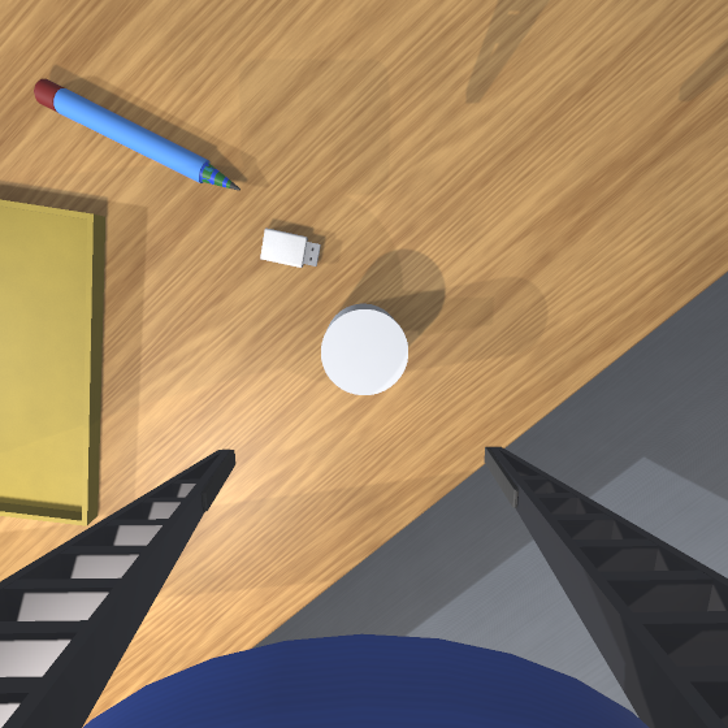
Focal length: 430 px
Is the marker less than 4.9 inches from the gripper's fingertips? Answer yes or no.
no
distance camera the plug
A rough figure will do.
It's 11 inches away.
Is the robot's tool lined up with the spot at pixel <251, 312>, allowing 1 inch of error? Answer yes or no.
no
How far is the cylinder from where the picture was taken? A rough figure will do.
The cylinder sits about 10 inches away.
Find the gripper displacement, left-right and up-down in the camera view, that aligns it with the plug. A rough figure will do.
Approximately 2 inches left and 3 inches up.
